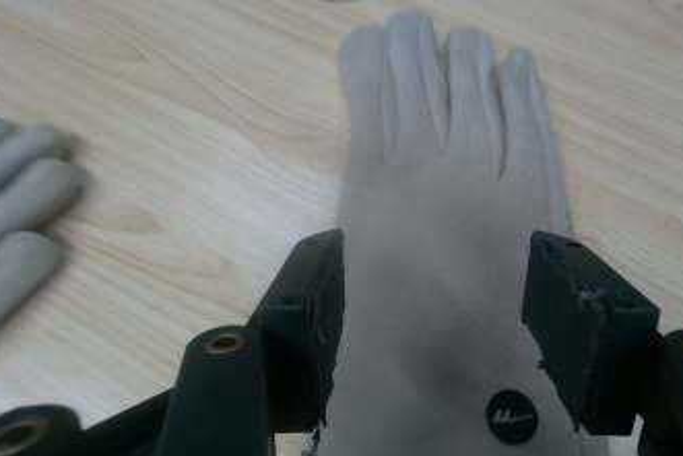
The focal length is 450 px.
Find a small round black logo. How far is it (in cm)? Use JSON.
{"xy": [512, 413], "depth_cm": 12.8}
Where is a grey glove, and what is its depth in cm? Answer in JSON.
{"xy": [454, 186], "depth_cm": 16.5}
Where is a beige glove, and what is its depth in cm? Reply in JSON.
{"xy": [17, 184], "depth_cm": 15.9}
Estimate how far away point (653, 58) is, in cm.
21.3
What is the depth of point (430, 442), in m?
0.125
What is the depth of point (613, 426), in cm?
7.3
